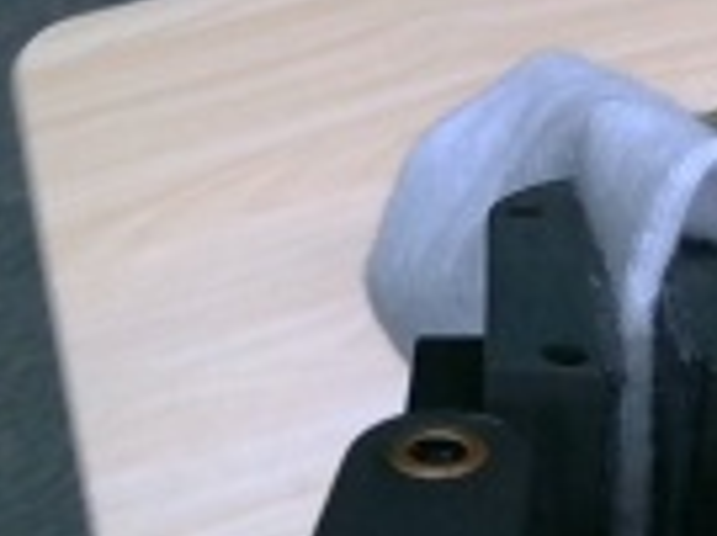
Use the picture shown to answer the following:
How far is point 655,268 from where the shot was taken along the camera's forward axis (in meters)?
0.10

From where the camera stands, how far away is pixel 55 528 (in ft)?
3.56

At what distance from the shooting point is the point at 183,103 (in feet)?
1.62

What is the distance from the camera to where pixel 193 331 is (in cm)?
44.7

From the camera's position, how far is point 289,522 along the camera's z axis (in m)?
0.41

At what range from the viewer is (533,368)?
8.4 cm

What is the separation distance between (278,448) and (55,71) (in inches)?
7.74

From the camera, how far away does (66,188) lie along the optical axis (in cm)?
48.2

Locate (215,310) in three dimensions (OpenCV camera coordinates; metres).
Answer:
(-0.052, 0.016, 0.450)

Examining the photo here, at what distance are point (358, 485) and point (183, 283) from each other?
15.31 inches

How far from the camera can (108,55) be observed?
509mm

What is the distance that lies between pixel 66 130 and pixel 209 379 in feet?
0.43

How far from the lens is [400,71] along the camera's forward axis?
0.49 meters

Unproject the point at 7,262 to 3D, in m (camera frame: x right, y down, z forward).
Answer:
(-0.343, -0.005, 1.211)

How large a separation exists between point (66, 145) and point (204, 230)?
72 mm

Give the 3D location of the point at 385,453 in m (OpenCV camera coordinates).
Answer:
(0.002, 0.012, 0.076)
